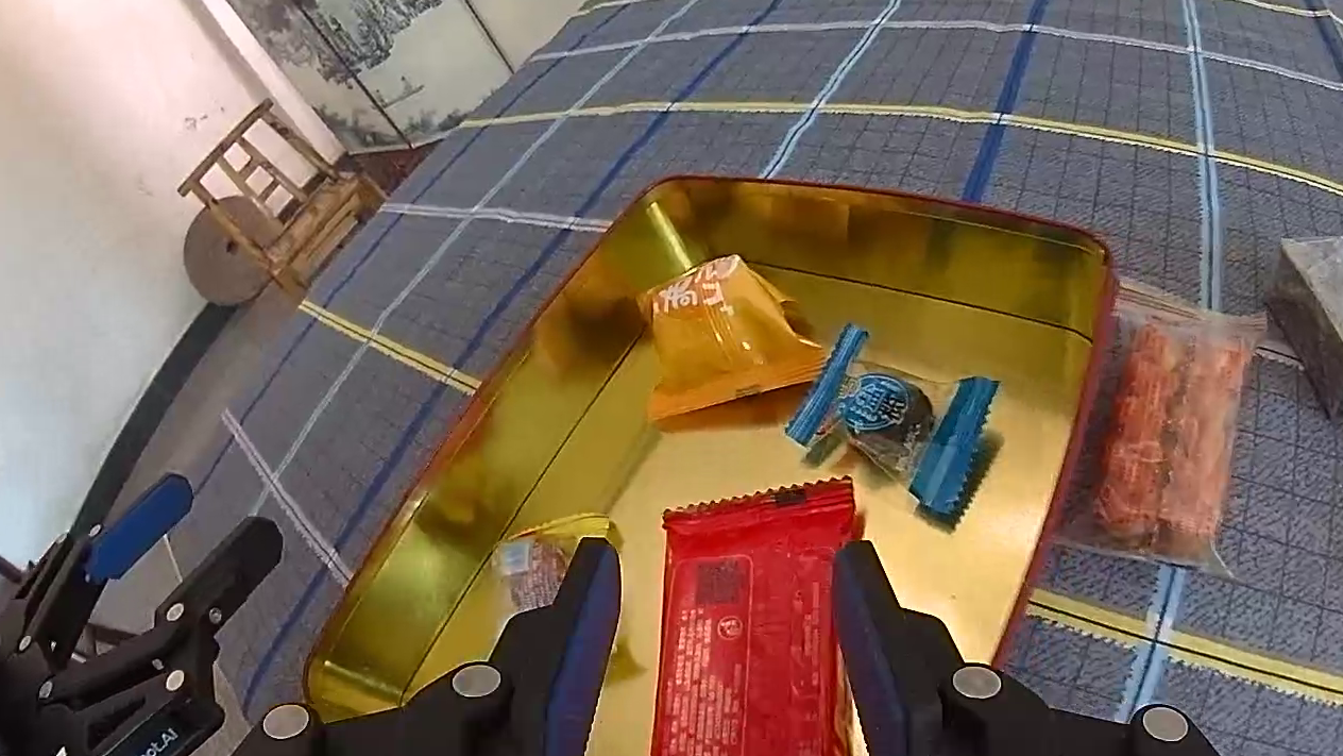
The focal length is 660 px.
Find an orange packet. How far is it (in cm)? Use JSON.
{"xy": [721, 331], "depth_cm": 22.0}
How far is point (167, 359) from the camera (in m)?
2.156
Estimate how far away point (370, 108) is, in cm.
147.1
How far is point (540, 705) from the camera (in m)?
0.075
